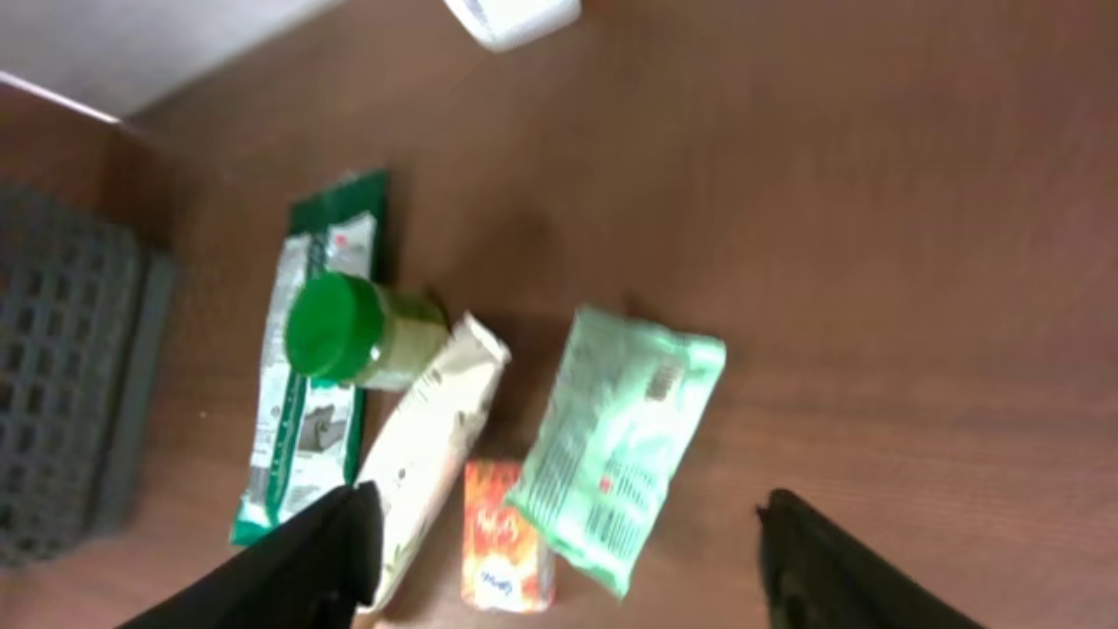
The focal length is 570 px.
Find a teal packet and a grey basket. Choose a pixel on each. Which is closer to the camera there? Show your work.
Teal packet: pixel (638, 369), depth ≈ 28.7 cm
Grey basket: pixel (82, 280), depth ≈ 57.6 cm
Compare the depths: 28.7 < 57.6
Closer: teal packet
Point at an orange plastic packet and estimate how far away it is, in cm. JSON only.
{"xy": [507, 556], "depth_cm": 30.4}
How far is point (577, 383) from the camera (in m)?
0.290
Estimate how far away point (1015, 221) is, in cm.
23.9
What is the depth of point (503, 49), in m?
0.438
